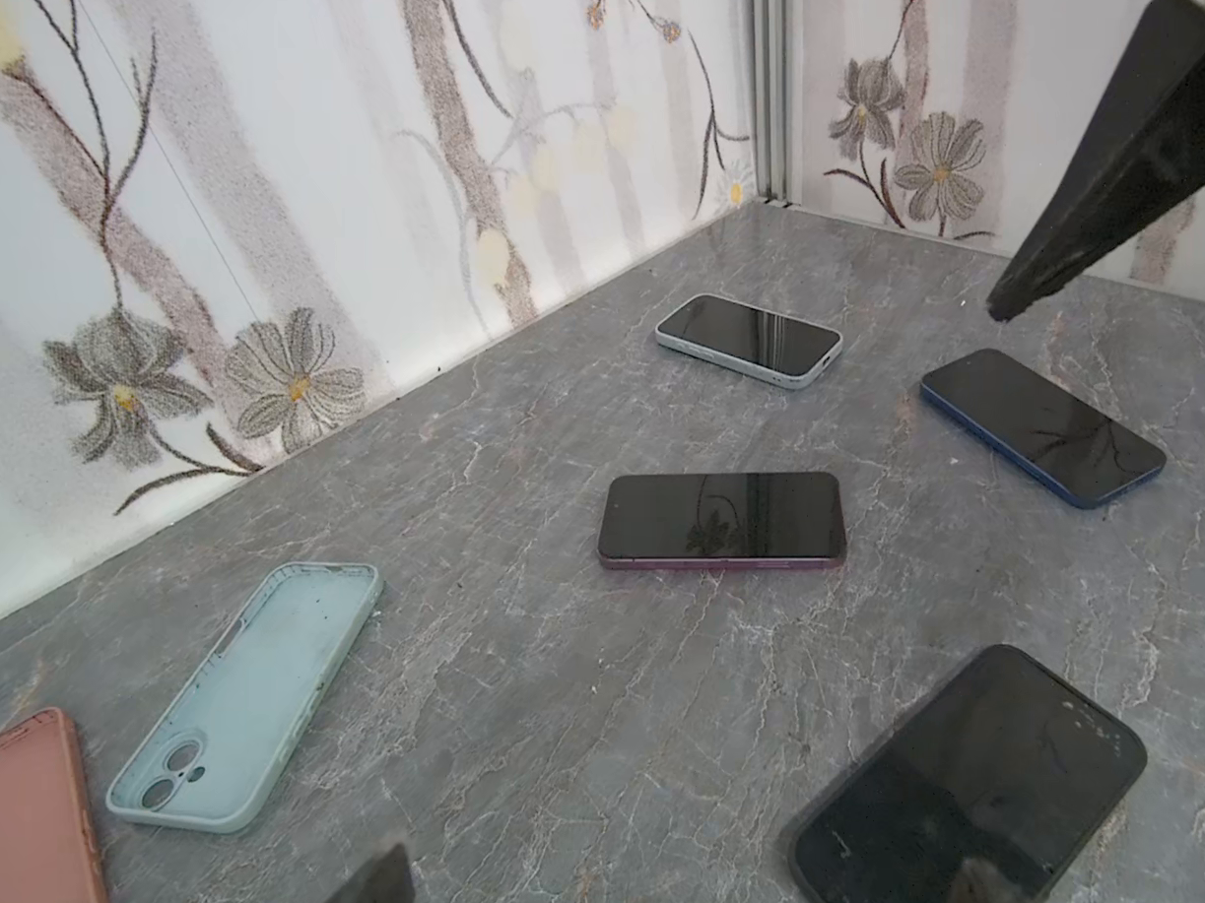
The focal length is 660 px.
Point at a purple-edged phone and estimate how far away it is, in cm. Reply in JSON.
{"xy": [679, 520], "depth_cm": 40.2}
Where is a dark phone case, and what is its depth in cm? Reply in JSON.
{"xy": [843, 782], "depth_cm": 27.9}
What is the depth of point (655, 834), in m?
0.28
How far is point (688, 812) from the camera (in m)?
0.29
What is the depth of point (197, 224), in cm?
46.2
